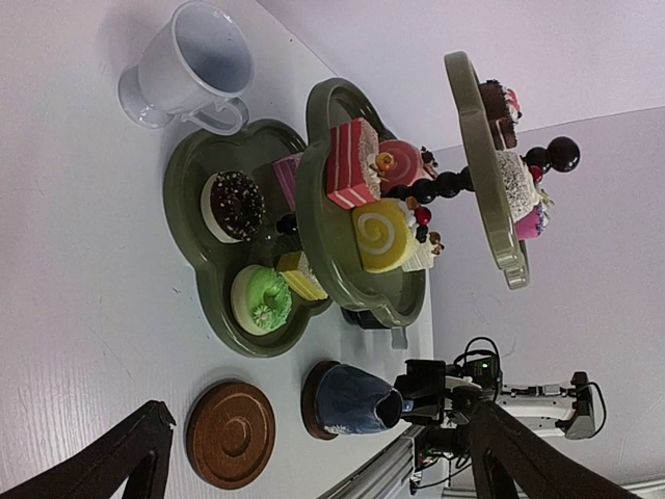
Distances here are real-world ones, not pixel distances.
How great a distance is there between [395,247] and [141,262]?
202mm

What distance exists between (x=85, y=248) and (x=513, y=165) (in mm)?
303

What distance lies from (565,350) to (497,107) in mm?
848

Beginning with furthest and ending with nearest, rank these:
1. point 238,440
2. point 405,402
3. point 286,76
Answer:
point 286,76, point 405,402, point 238,440

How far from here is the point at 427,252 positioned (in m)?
0.341

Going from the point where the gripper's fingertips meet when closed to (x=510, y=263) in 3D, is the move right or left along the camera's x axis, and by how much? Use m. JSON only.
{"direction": "right", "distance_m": 0.126}

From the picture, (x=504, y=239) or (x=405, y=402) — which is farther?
(x=405, y=402)

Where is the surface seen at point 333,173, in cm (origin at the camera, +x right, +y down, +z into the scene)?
(0.8, -5.3, 26.3)

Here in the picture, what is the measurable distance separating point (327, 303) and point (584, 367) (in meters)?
0.815

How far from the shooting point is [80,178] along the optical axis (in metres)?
0.219

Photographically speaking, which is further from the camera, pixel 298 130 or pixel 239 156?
pixel 298 130

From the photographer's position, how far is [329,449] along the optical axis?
0.431 metres

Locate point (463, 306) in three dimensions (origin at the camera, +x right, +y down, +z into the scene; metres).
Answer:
(0.400, 0.175, 0.934)

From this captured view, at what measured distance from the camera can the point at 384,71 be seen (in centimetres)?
65.9

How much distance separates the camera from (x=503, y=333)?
872 mm

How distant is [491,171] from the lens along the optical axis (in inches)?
7.15

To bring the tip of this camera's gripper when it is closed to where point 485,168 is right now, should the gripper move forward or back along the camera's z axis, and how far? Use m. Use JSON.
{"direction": "forward", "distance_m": 0.090}

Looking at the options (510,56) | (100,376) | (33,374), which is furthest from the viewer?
(510,56)

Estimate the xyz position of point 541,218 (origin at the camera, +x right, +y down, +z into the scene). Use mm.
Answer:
(177, -20, 247)

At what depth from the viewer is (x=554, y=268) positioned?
32.48 inches

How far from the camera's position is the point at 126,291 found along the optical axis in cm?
24.2

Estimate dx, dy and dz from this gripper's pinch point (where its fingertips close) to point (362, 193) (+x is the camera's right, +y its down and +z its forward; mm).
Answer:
(29, -89, 163)

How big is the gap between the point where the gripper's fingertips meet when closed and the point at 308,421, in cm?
34.7

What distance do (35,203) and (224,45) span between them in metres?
0.190

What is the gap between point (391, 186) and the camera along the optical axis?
330mm

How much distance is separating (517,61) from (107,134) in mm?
753

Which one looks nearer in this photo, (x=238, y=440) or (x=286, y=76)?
(x=238, y=440)
